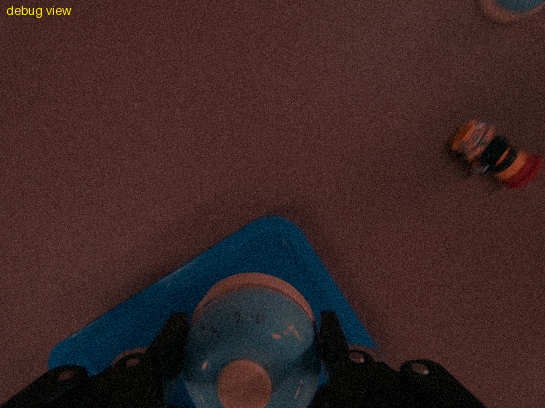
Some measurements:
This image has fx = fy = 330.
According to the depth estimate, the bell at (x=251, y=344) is 4.6 inches from the camera.
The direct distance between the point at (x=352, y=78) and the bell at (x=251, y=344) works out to 11.5 inches.
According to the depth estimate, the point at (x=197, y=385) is 4.7 inches from the camera.
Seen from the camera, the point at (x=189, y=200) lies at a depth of 14.2 inches.
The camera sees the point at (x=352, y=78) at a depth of 13.1 inches.
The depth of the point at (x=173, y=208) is 14.3 inches.
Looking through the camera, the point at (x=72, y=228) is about 14.6 inches away.
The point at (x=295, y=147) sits 13.7 inches from the camera.
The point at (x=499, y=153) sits 12.1 inches from the camera.
